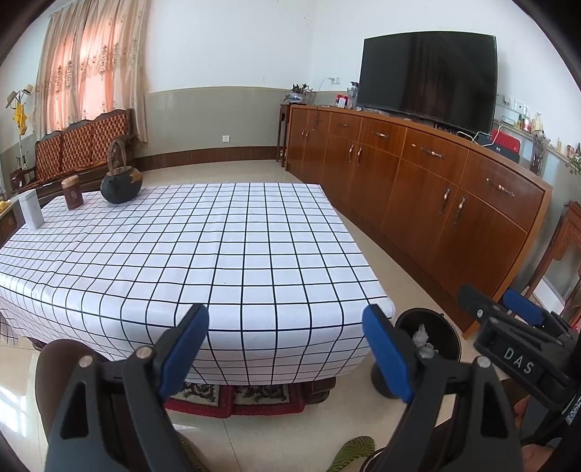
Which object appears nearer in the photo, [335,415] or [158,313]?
[158,313]

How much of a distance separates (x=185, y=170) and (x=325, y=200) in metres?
2.25

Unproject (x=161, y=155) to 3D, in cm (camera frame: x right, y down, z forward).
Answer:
(-156.9, -100.3, 229.9)

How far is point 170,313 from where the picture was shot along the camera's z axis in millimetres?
259

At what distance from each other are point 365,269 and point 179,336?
34.6 cm

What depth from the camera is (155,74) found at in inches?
69.11

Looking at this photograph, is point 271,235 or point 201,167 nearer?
point 271,235

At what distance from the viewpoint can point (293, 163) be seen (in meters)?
2.29

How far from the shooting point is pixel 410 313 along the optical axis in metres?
0.57

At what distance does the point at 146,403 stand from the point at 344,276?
0.34 meters

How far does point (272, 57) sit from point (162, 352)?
310.2 cm

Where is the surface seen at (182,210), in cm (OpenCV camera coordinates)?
(-27.0, -6.5, 51.6)

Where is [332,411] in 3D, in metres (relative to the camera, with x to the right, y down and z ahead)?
(0.132, 0.518, 0.507)

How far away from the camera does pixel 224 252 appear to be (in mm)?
386

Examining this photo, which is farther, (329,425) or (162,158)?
(162,158)

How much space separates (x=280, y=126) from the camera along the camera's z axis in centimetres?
259.2

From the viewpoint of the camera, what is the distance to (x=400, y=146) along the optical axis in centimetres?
102.4

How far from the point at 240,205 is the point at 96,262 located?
37.0 cm

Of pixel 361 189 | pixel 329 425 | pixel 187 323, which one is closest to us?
pixel 187 323

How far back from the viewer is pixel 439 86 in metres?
0.89

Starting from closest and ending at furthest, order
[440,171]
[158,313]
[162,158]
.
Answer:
[158,313]
[440,171]
[162,158]

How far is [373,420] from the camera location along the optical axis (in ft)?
1.56

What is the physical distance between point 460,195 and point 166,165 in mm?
2878
